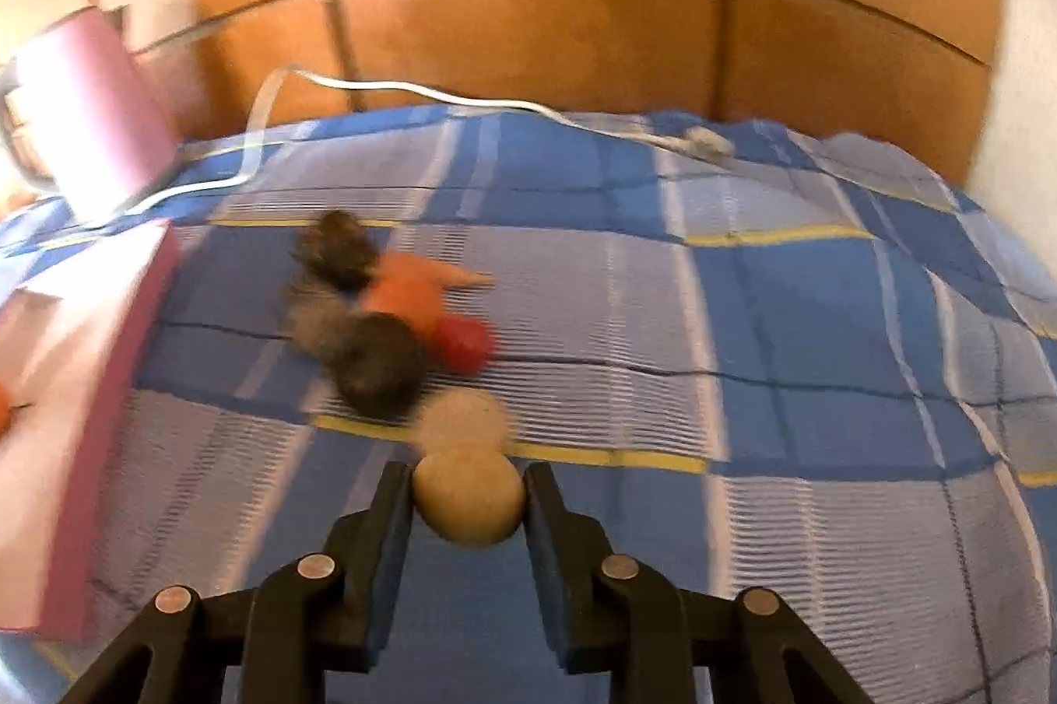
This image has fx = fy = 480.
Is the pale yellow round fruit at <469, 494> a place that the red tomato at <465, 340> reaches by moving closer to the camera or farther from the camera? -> closer
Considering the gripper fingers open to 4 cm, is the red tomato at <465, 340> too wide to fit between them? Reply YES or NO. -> NO
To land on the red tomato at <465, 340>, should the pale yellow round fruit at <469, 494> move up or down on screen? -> up
